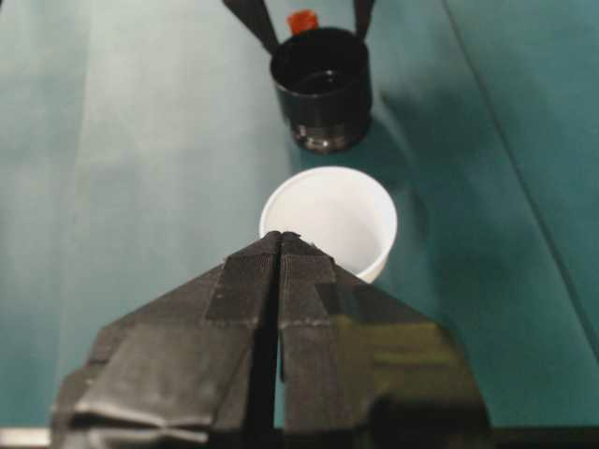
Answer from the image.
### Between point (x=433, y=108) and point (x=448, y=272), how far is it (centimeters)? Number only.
15.2

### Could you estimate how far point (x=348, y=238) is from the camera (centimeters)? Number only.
38.7

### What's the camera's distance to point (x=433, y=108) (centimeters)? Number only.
46.5

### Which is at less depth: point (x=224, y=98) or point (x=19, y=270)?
point (x=19, y=270)

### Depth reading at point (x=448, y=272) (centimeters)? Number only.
38.3

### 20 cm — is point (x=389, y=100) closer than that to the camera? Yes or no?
No.

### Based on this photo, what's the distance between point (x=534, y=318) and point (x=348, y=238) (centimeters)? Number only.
12.6

